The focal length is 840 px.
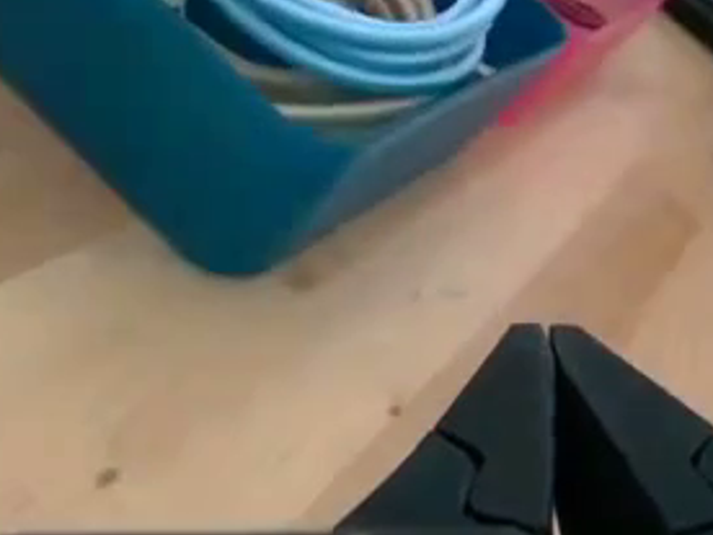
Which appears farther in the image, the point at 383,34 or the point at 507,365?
the point at 383,34

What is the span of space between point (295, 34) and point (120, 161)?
0.200 ft

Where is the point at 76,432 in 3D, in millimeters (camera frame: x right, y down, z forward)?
(-64, 38, 206)

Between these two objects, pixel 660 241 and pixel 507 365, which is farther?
pixel 660 241

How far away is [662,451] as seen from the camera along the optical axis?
6.9cm

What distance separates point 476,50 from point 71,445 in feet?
0.549

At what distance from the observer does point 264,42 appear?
23.7 cm

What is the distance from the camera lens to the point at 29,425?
0.202m

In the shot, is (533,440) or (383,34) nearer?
(533,440)

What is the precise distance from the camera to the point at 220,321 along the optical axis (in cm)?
24.4

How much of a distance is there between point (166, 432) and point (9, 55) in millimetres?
122

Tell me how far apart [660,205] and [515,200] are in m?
0.108

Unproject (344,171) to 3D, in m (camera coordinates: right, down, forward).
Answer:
(-0.002, -0.024, 0.213)

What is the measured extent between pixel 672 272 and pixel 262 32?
9.35 inches

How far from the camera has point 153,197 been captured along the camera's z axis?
0.244 m

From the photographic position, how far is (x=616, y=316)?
1.098ft

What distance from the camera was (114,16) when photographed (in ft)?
0.710

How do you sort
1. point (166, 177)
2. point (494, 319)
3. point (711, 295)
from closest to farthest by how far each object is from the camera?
point (166, 177) → point (494, 319) → point (711, 295)

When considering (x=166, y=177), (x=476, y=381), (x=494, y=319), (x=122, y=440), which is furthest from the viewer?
(x=494, y=319)

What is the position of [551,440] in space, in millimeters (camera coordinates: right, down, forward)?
(18, 16, 77)

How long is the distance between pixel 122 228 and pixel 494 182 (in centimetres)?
16.9

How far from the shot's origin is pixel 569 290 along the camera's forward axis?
331 millimetres

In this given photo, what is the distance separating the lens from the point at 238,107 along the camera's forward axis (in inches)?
8.10
